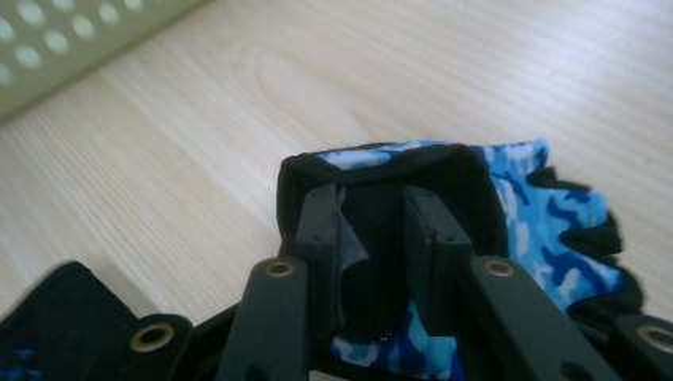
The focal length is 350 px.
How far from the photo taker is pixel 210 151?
0.17 metres

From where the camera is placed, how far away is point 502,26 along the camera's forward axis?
0.20m

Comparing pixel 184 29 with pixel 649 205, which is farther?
pixel 184 29

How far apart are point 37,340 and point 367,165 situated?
4.95 inches

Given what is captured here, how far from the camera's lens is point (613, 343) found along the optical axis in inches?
2.18

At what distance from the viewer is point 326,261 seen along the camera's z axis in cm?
7.0

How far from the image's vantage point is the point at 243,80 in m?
0.19

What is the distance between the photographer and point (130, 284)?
0.444 feet

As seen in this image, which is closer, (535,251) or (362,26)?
(535,251)

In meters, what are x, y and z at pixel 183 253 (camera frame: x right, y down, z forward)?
(-0.062, 0.026, 0.140)

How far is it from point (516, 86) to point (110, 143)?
0.675 ft

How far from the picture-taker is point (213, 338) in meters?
0.06

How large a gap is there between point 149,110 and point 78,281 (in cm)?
9.3

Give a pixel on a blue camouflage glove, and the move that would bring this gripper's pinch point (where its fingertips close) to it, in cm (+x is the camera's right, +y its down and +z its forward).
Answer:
(538, 207), offset (5.3, -0.1, -0.8)

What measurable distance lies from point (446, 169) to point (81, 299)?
134 mm

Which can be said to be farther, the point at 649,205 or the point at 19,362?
the point at 649,205

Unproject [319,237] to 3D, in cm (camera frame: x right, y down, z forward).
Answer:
(-0.3, 1.0, 7.3)

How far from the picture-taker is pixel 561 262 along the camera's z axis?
9.5cm
